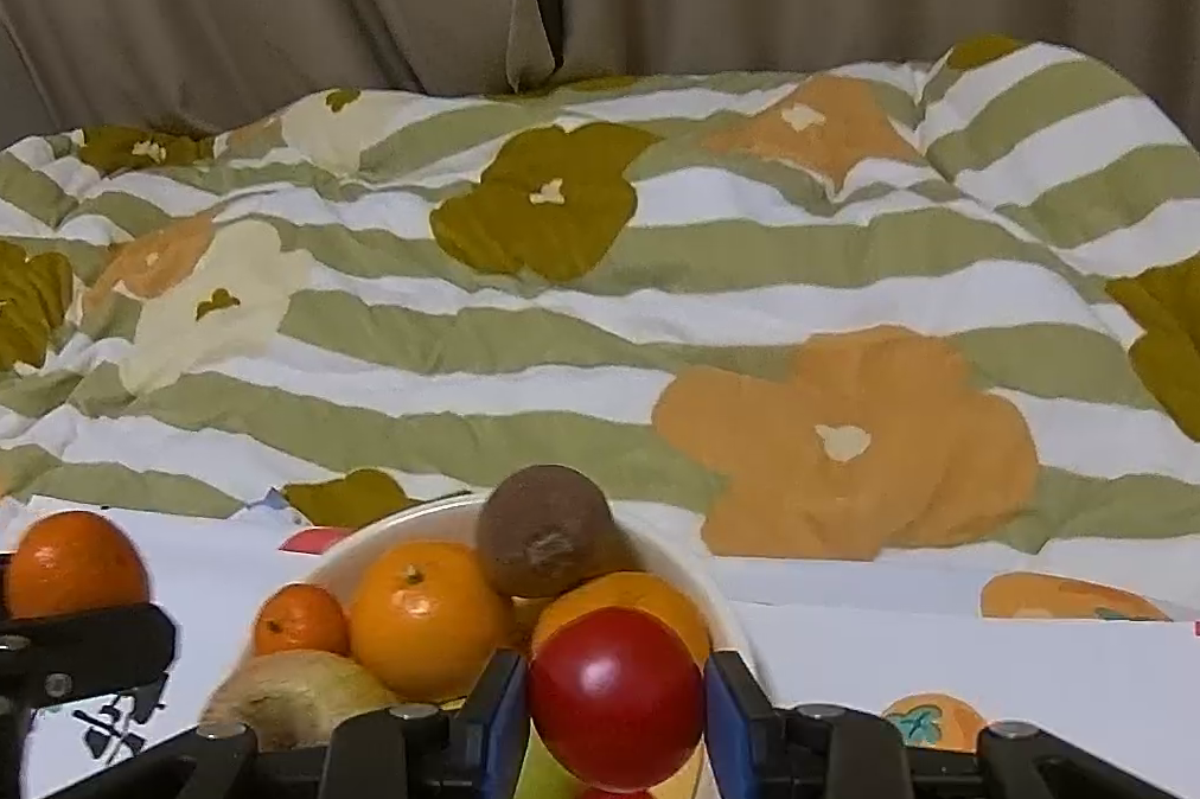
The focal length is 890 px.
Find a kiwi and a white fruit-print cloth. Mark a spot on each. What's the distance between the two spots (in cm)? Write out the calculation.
Kiwi: at (546, 529), depth ≈ 28.5 cm
White fruit-print cloth: at (1130, 683), depth ≈ 27.4 cm
Difference across the image ≈ 21.8 cm
Depth difference = 28.5 - 27.4 = 1.1 cm
Straight-line distance = √(difference across the image² + depth difference²) = √(21.8² + 1.1²) = 21.8 cm
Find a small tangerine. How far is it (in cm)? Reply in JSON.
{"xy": [300, 620], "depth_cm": 30.1}
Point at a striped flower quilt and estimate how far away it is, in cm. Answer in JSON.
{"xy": [597, 304], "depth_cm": 80.5}
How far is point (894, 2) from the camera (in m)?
1.06
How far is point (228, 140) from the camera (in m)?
1.39
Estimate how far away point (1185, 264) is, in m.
0.68
